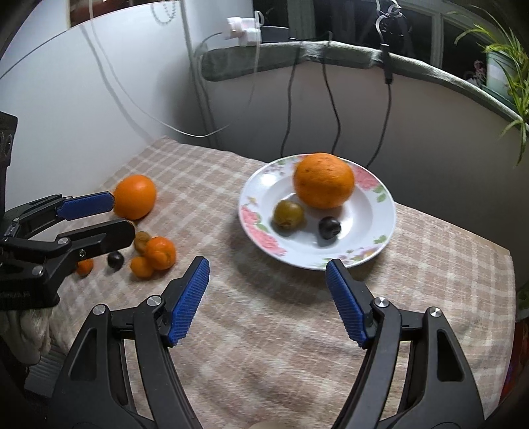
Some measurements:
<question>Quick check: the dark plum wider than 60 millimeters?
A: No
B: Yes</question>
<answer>A</answer>
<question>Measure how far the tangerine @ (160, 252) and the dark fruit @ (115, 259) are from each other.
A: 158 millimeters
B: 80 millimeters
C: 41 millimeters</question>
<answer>B</answer>
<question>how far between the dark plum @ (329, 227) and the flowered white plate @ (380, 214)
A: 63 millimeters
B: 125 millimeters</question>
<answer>A</answer>
